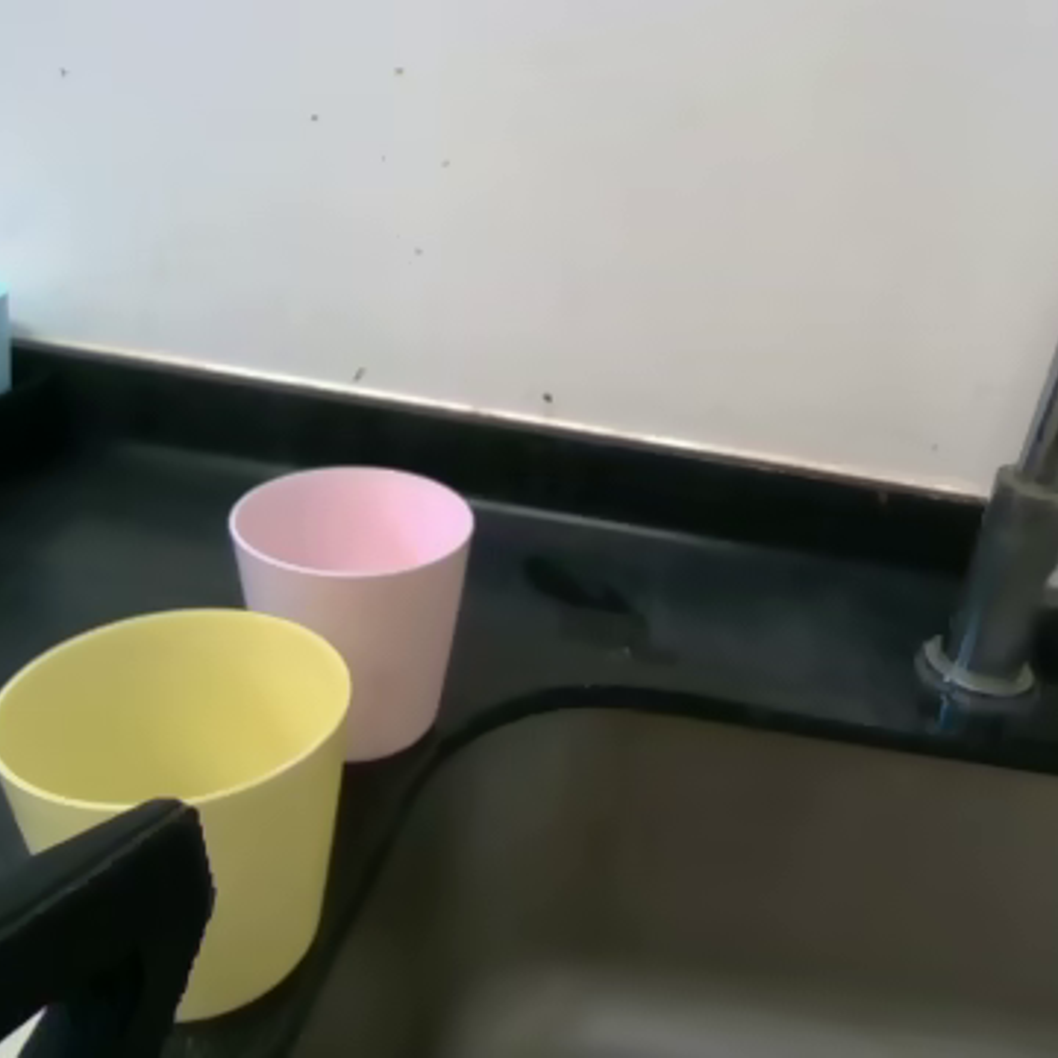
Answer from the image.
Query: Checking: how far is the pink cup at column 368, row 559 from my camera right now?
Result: 0.348 meters
